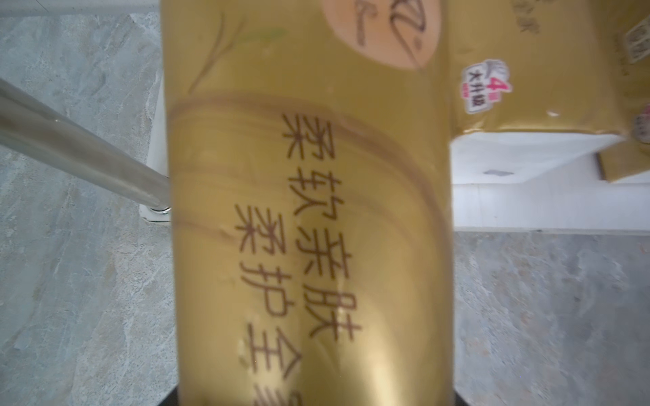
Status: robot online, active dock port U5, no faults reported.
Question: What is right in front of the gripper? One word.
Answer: Package

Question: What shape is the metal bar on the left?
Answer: It is long, straight and rounded like a tube.

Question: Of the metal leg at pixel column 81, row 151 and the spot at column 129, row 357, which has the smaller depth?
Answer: The metal leg at pixel column 81, row 151

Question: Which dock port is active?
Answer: The active dock port is U5.

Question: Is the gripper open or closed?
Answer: The gripper is mostly hidden, so I can't tell for sure whether it is open or closed.

